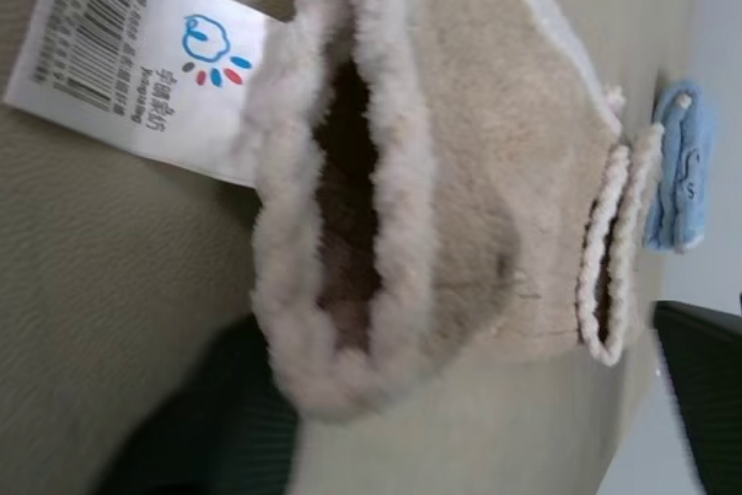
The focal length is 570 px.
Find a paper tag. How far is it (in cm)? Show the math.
Location: (137, 54)
Endpoints: (36, 6), (248, 81)
Size in the image = √((248 - 36)² + (81 - 6)²) = 225 px
Physical size ≈ 2.8 cm
Distance = focal length · physical size / size in the image = 570 · 2.8 / 225 = 7.1 cm
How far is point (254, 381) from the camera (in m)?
0.069
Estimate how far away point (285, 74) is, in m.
0.080
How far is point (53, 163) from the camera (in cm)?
6.6
